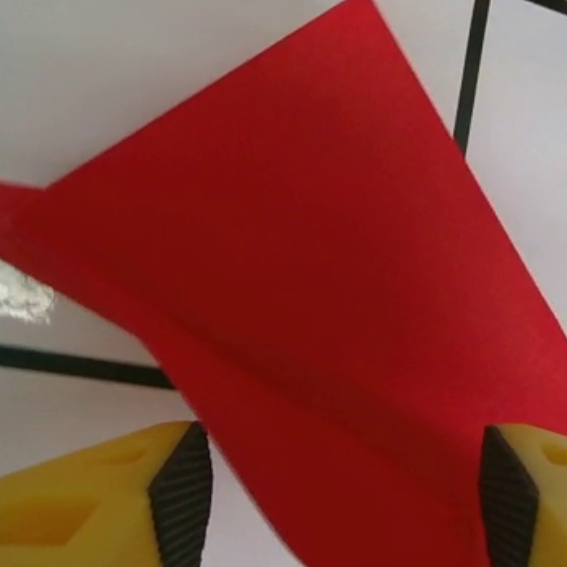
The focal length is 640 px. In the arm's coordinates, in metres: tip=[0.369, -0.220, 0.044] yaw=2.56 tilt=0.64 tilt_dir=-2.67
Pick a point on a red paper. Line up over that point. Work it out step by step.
Red paper: at (307, 312)
Going straight down, the gripper lands at: (280, 404)
Error right in the picture: about 0.005 m
Error up in the picture: about 0.019 m
Picture right, in the arm's axes = (cos(yaw), sin(yaw)) = (cos(2.56), sin(2.56)) = (-0.836, 0.549)
Picture up, in the arm's axes = (-sin(yaw), cos(yaw)) = (-0.549, -0.836)
Move = error right * picture right + error up * picture up = 0.005 * (-0.836, 0.549) + 0.019 * (-0.549, -0.836) = (-0.015, -0.013) m
New position = tip + move = (0.369, -0.220) + (-0.015, -0.013) = (0.354, -0.233) m
Length of the move = sqrt((-0.015)^2 + (-0.013)^2) = 0.01985 m
Lined up before the move (within 0.02 m)? 0.01985 < 0.02, so yes
